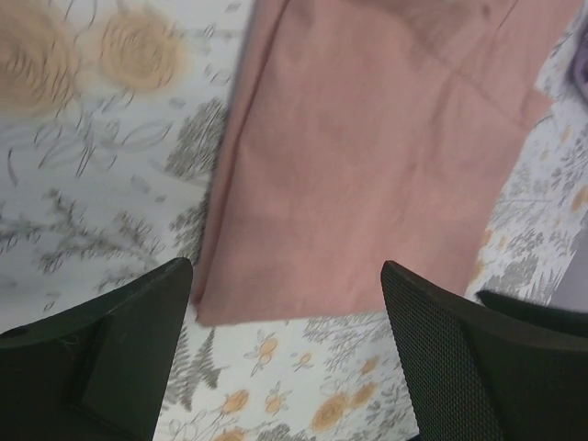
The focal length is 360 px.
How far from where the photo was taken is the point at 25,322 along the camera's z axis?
5.76 inches

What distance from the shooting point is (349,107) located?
18.6cm

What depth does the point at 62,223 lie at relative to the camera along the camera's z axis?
141mm

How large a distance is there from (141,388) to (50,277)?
7.4 cm

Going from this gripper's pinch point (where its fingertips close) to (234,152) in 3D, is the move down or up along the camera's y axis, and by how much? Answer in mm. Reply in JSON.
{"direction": "up", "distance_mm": 50}

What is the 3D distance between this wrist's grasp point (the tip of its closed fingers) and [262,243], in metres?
0.032

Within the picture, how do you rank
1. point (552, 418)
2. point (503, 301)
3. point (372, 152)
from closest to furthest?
point (552, 418) → point (372, 152) → point (503, 301)

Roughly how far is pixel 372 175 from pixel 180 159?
0.110 metres

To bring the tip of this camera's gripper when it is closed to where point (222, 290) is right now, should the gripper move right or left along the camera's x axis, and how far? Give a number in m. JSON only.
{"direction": "left", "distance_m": 0.029}

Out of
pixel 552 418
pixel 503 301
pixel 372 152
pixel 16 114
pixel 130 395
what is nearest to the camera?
pixel 552 418

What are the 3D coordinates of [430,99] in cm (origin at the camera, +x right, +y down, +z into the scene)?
(8.8, -7.6, 22.0)

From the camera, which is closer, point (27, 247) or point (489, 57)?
point (27, 247)

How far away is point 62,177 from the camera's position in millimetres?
135

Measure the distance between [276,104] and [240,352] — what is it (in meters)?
0.149

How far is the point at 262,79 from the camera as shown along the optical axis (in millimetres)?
156

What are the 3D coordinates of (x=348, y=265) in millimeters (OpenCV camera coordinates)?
(38, 25, 220)

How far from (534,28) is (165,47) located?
276 mm

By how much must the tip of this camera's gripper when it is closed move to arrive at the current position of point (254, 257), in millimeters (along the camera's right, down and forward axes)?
(-15, -1, 28)

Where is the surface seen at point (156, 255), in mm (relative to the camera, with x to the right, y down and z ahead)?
(-61, 15, 168)

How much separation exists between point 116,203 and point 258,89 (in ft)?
0.254

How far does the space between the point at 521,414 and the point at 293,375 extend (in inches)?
8.64

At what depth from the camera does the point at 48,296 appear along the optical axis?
14.8 centimetres

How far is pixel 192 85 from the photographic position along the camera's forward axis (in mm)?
148

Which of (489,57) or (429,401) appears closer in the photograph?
(429,401)

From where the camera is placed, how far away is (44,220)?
137 millimetres

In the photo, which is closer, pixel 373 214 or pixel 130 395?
pixel 130 395

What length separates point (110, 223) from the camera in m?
0.151
